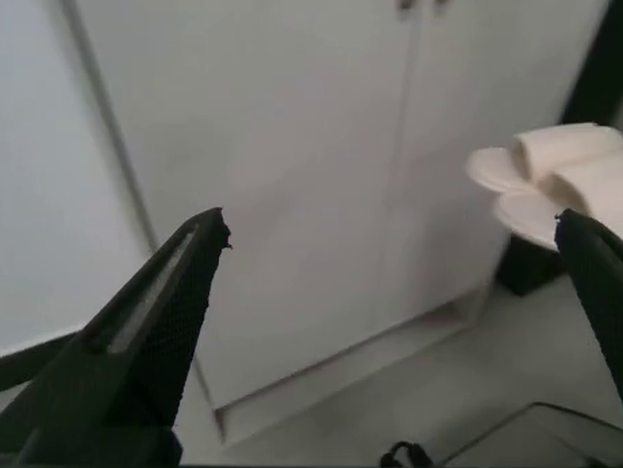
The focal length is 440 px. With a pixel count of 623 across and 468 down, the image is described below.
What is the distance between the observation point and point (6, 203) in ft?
1.572

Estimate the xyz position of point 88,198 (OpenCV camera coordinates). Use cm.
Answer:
(-24.6, -4.0, 51.5)

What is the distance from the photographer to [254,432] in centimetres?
61.5

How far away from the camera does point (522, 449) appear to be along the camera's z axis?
0.619 meters

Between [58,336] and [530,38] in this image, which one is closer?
[530,38]

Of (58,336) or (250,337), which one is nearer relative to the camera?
(250,337)

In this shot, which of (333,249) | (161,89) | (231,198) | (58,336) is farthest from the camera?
(58,336)

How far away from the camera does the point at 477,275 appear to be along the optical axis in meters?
0.615

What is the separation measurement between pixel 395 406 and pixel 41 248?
51.5 centimetres

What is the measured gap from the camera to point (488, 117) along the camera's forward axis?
1.340 ft

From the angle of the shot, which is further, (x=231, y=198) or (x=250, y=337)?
(x=250, y=337)

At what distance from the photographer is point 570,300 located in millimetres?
803

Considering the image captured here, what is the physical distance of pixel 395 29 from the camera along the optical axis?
300 mm

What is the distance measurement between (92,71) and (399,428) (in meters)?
0.601

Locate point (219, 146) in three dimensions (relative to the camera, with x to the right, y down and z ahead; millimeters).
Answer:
(-58, -56, 288)

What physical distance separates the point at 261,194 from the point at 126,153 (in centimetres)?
9.9

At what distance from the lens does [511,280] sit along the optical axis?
0.824m

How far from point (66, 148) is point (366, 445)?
1.737ft

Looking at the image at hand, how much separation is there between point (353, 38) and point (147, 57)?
0.129m

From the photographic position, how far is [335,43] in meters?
0.285

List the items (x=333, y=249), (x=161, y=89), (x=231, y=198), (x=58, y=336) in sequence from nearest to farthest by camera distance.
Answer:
(x=161, y=89), (x=231, y=198), (x=333, y=249), (x=58, y=336)

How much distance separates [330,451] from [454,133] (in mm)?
463

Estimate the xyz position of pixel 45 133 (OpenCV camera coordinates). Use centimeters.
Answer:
(-25.9, -9.9, 45.7)
